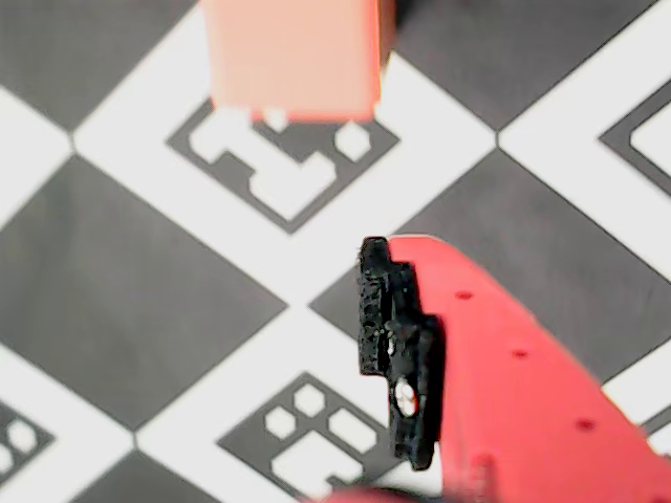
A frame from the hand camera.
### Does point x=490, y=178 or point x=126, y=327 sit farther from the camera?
point x=126, y=327

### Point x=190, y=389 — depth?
approx. 9.7 in

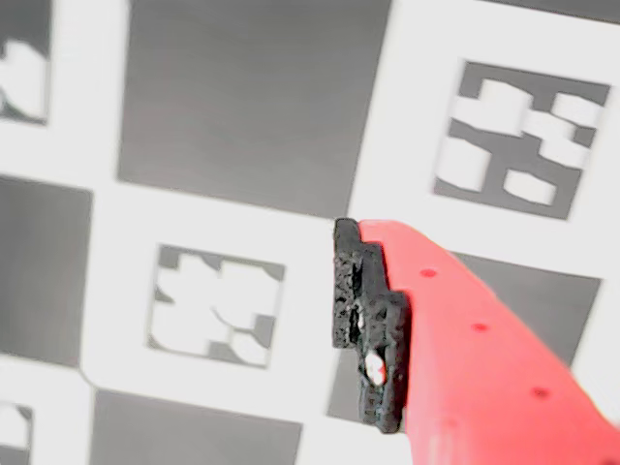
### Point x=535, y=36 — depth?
approx. 5.9 in

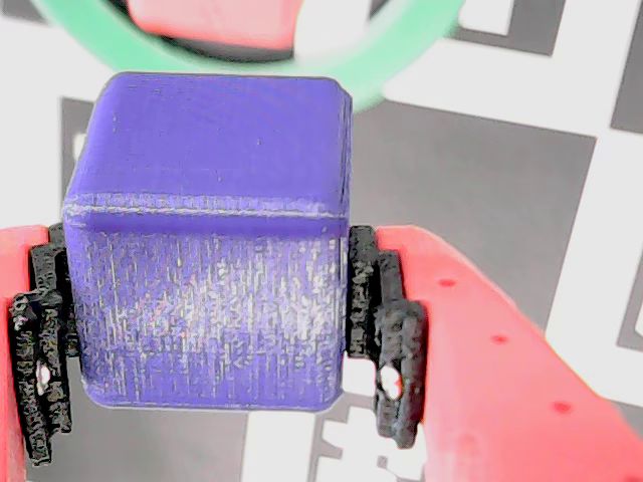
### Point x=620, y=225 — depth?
approx. 6.0 in

